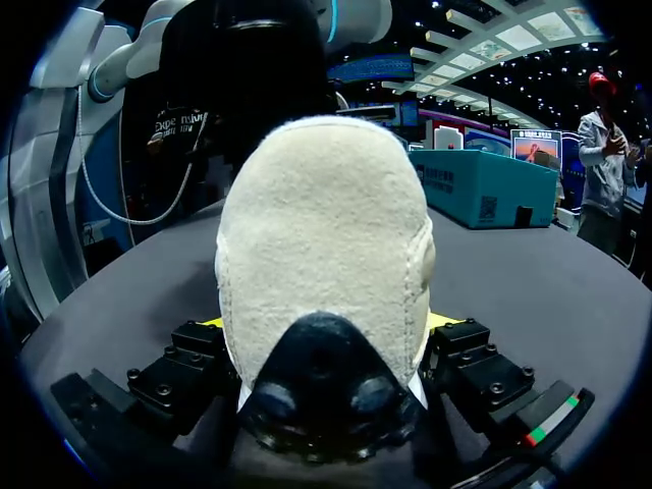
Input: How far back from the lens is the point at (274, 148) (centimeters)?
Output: 6.1cm.
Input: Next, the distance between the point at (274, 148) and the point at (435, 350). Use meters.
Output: 0.094m.
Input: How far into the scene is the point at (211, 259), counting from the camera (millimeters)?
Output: 240mm.
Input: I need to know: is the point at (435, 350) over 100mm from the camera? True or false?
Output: False.
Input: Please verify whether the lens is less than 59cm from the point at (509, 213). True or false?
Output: True.
